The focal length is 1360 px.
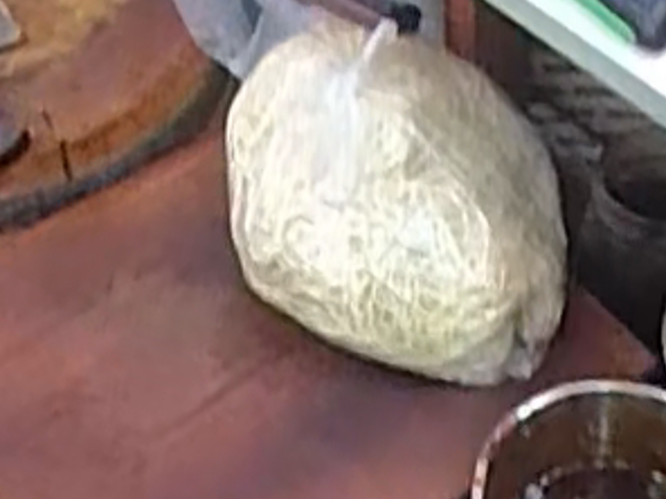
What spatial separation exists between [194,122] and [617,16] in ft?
1.01

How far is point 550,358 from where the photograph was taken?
0.73m

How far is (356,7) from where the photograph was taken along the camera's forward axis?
2.762 ft

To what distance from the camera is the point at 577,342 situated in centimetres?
73.6

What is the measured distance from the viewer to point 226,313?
2.594 feet

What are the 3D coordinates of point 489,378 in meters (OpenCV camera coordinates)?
(0.084, 0.069, 0.735)

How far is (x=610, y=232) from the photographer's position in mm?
740

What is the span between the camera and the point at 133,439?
2.408ft

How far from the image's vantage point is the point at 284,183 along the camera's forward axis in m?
0.76

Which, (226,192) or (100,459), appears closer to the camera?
(100,459)

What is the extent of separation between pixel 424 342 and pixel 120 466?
0.17 metres

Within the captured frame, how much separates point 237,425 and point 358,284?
0.330 feet

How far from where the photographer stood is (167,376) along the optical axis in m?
0.76

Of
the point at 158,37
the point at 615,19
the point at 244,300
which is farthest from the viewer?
the point at 158,37

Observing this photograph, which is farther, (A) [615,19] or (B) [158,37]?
(B) [158,37]

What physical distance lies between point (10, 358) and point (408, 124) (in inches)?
10.06

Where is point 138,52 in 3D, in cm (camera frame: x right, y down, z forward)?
(-12.7, -12.9, 89.2)

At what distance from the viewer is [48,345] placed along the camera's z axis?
78.1cm

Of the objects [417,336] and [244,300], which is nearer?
[417,336]

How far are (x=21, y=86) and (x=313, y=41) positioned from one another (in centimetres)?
18.7

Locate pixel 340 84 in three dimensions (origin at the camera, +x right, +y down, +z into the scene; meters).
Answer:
(0.004, -0.092, 0.752)

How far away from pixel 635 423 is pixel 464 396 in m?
0.09

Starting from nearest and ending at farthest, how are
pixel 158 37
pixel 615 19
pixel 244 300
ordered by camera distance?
pixel 615 19 < pixel 244 300 < pixel 158 37
